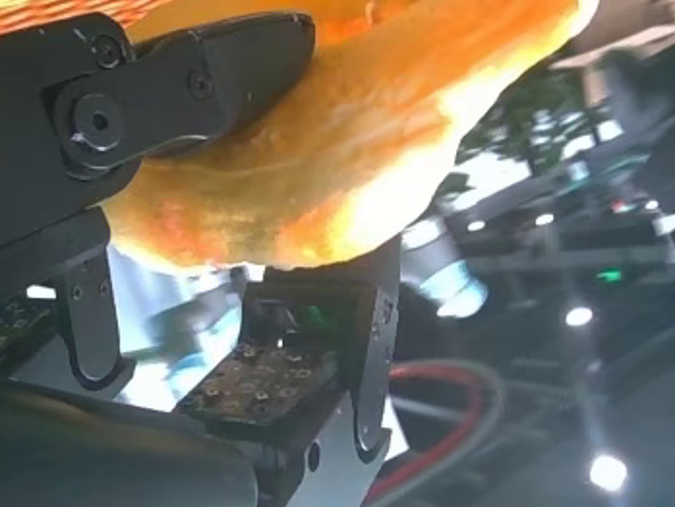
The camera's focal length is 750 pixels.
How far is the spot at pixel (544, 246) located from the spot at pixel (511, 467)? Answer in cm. About 210.9 cm.
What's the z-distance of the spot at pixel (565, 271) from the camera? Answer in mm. About 5916 mm.
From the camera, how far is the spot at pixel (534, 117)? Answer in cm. About 421.8 cm.
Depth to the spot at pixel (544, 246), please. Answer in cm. About 589.0 cm.
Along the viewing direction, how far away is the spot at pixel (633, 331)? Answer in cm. About 522.2 cm.
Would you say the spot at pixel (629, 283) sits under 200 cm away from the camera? No.
